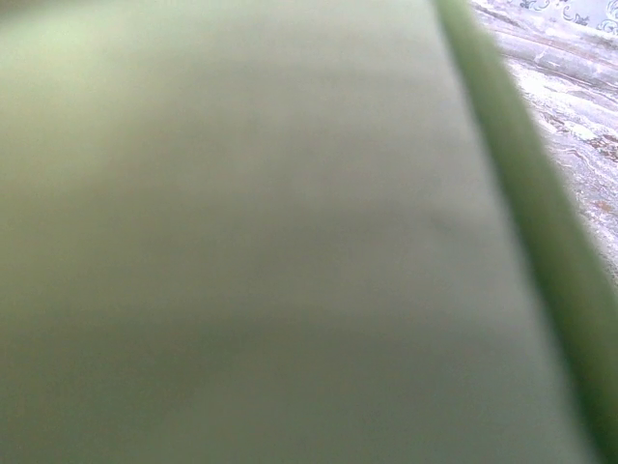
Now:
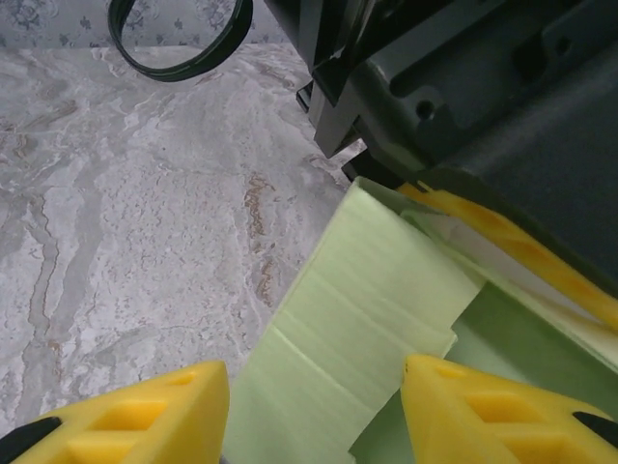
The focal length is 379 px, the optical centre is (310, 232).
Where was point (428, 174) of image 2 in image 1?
moved
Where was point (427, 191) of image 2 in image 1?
moved
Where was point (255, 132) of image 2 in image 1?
out of view
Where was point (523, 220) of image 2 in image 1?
moved
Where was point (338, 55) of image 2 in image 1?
out of view
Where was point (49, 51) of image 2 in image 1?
out of view
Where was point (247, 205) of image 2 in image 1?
out of view
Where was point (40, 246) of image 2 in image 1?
out of view
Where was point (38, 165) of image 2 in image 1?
out of view
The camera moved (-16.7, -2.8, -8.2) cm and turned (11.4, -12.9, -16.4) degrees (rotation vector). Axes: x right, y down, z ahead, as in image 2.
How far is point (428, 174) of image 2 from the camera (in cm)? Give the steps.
In image 1: it moved, so can't triangulate
Depth by eye ≈ 6.6 cm
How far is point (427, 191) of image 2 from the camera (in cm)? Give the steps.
In image 1: it moved, so can't triangulate
Depth by eye ≈ 7.4 cm
